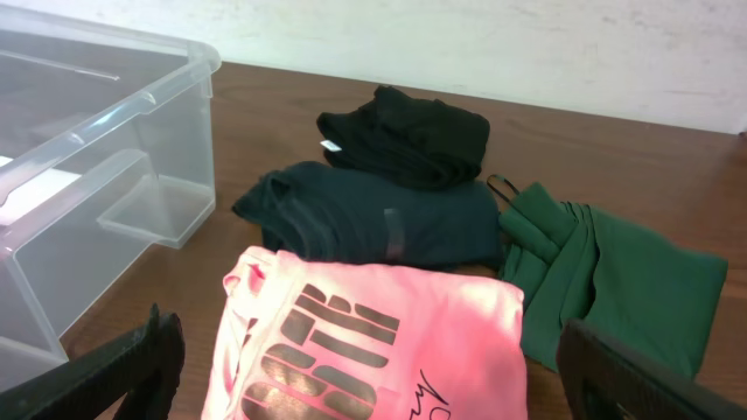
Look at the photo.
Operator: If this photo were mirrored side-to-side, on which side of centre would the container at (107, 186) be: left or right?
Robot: right
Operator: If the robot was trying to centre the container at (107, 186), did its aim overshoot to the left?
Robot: no
